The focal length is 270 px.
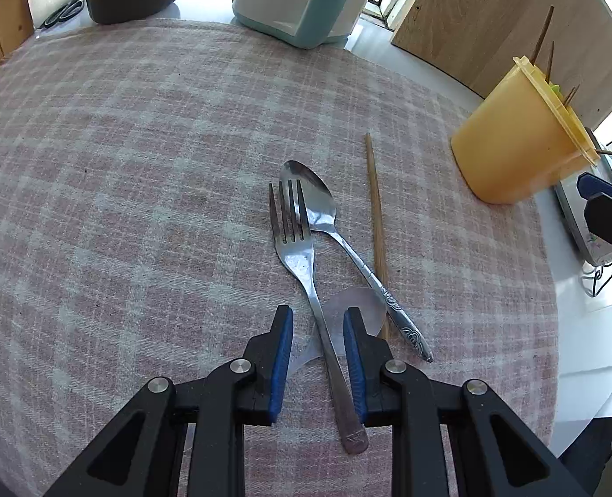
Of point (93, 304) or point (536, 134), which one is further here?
point (536, 134)

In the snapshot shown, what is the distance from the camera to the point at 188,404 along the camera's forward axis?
0.065 meters

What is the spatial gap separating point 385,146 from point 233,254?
0.166m

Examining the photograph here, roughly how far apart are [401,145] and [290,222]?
0.477ft

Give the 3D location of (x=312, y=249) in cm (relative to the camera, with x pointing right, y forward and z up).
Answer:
(0.4, 17.0, 0.0)

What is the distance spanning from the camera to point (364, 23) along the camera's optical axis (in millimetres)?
351

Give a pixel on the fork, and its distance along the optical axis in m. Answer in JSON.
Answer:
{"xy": [299, 258], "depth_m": 0.167}

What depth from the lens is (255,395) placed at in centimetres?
7.0

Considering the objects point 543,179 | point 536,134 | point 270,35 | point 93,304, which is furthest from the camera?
point 270,35

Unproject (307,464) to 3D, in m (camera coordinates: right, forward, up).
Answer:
(0.000, 0.125, -0.130)

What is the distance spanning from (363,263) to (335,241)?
0.078ft

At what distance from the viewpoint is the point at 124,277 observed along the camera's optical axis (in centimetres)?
13.4

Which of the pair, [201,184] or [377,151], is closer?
[201,184]

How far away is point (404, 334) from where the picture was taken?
0.542 ft

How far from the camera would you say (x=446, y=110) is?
29.5 cm

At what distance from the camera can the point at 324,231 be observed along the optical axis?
177mm

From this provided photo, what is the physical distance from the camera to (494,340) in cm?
19.3

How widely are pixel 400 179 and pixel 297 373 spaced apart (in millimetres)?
173
